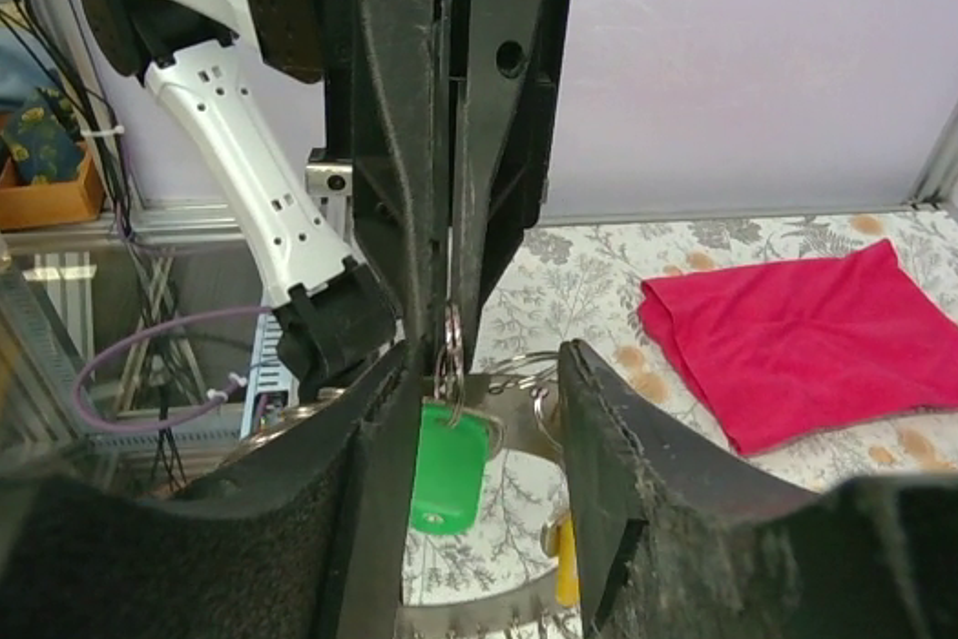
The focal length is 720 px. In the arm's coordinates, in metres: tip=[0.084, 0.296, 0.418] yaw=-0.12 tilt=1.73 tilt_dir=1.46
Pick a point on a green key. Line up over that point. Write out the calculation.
Green key: pixel (449, 453)
Going straight down, the gripper lands at: (488, 450)
Error right in the image ≈ -0.010 m
Error up in the image ≈ 0.000 m
Image right, in the arm's axes = (cos(yaw), sin(yaw)) = (cos(-0.12), sin(-0.12)) = (0.993, -0.120)
Image up, in the arm's axes = (-sin(yaw), cos(yaw)) = (0.120, 0.993)
Move = error right × image right + error up × image up = -0.010 × (0.993, -0.120) + 0.000 × (0.120, 0.993) = (-0.010, 0.001) m
Goal = tip + move = (0.084, 0.296) + (-0.010, 0.001) = (0.074, 0.297) m
Length of the move = √((-0.010)² + 0.001²) = 0.010 m
Lined up already (within 0.02 m)? 0.010 < 0.02, so yes
